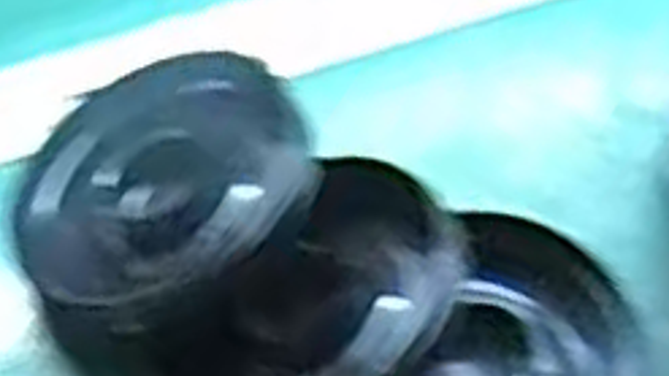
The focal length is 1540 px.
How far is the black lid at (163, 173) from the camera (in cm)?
60.1
